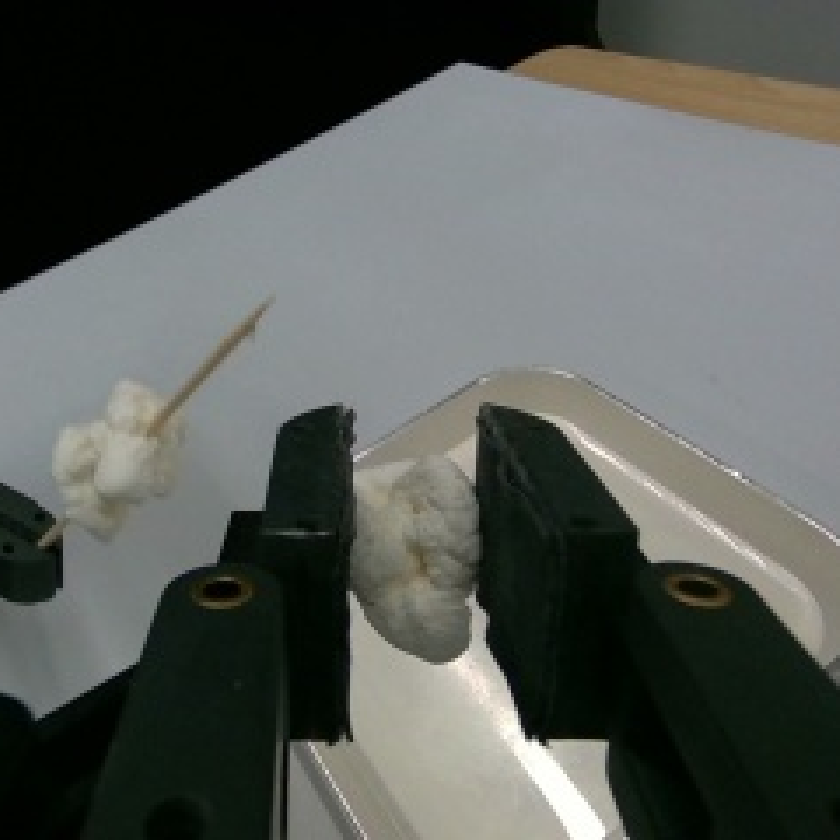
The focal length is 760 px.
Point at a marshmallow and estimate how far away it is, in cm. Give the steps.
Pixel: (418, 558)
Edge pixels: (416, 460), (416, 656)
Size in pixels = 656 - 460 = 196 px
Actual size ≈ 2.5 cm
Depth = focal length * actual size / size in pixels = 760 * 2.5 / 196 = 9.7 cm
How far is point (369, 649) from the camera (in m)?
0.241
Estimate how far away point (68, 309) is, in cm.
47.4
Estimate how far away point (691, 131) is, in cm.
43.4
